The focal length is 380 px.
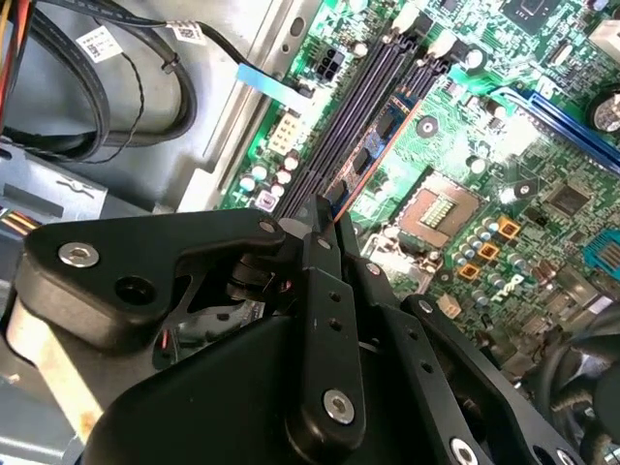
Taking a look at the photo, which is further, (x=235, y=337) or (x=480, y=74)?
(x=480, y=74)

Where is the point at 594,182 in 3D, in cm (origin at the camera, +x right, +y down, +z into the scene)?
(17.3, -3.0, 23.0)

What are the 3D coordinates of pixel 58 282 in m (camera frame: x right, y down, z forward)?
(-0.040, 0.008, 0.061)

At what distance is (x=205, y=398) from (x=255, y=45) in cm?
18.9

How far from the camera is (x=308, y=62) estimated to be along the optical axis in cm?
19.3

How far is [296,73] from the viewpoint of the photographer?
19.5 cm

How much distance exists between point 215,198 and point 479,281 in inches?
7.36

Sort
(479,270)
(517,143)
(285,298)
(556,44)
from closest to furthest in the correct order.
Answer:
1. (285,298)
2. (556,44)
3. (517,143)
4. (479,270)

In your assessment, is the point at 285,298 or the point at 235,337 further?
the point at 285,298

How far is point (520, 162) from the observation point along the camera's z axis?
222mm

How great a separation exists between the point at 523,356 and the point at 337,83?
219 mm

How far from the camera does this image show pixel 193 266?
0.291 feet

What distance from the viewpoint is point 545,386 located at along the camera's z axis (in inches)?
8.91

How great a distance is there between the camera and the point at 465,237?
0.810 feet

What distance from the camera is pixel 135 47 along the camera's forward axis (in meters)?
0.20

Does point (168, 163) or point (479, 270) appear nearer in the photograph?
point (168, 163)

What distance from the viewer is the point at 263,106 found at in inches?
8.34

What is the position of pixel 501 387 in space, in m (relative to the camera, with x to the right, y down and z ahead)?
(0.047, 0.038, 0.092)

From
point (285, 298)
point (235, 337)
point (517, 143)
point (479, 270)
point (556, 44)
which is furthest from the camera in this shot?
point (479, 270)

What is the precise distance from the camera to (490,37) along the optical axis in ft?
0.62

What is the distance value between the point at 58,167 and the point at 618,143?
29.4 cm

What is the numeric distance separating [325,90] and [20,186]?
15.4 cm

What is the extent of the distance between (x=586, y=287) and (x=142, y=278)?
0.27 meters
